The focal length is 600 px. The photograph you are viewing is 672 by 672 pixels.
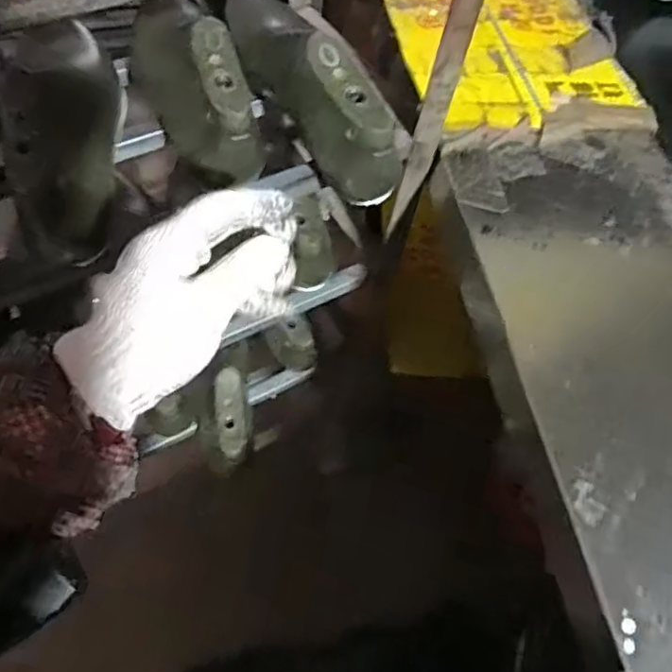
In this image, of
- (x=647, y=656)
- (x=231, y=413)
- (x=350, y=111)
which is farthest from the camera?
(x=231, y=413)

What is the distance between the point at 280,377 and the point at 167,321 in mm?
579

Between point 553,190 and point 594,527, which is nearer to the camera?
point 594,527

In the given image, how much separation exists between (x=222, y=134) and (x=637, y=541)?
37.4cm

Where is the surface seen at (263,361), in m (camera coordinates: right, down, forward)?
(-0.113, 0.031, 0.901)

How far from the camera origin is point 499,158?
55.4cm

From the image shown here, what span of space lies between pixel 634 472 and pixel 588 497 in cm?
3.7

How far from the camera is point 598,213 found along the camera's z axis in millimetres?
537

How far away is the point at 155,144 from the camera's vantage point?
1.652ft

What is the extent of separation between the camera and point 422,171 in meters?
0.555

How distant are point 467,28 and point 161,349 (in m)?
0.325

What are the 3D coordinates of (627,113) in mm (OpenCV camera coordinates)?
(285, -225, 605)

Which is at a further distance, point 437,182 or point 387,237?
point 387,237

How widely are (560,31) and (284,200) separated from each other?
0.509 m

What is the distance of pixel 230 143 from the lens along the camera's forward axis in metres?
0.420

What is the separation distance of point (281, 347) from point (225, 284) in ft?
1.649

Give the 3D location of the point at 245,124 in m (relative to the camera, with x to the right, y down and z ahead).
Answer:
(-0.067, -0.155, 0.413)

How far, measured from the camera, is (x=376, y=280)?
2.307ft

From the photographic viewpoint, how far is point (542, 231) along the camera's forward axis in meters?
0.519

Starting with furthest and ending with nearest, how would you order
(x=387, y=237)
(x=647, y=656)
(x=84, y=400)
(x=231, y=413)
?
(x=231, y=413)
(x=387, y=237)
(x=647, y=656)
(x=84, y=400)

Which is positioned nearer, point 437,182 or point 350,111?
point 350,111

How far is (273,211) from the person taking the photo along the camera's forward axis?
13.19 inches

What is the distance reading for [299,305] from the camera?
26.75 inches
